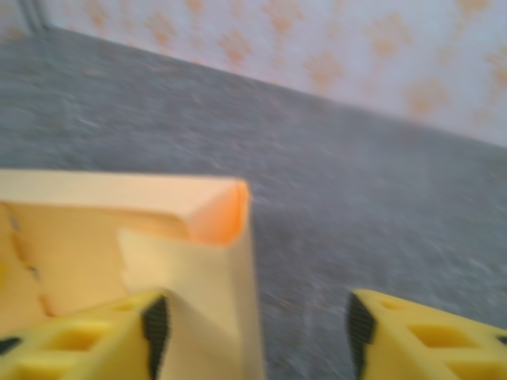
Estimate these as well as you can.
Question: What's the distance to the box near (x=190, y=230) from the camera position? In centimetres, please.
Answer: That's 9.3 centimetres.

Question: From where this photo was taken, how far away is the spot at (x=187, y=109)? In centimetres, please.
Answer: 41.0 centimetres.

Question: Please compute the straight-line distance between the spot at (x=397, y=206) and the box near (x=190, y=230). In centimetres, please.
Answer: That's roughly 27.0 centimetres.

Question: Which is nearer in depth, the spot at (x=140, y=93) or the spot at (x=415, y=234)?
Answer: The spot at (x=415, y=234) is closest.

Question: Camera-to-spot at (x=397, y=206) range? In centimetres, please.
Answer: Depth: 30.9 centimetres.

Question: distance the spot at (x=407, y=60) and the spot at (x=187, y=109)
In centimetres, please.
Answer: I'd say 29.2 centimetres.

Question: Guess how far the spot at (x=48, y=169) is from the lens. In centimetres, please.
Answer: About 31.0 centimetres from the camera.

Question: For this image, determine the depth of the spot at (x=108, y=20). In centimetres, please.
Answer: I'd estimate 55.2 centimetres.

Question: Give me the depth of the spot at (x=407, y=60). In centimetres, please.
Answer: Somewhere near 39.4 centimetres.

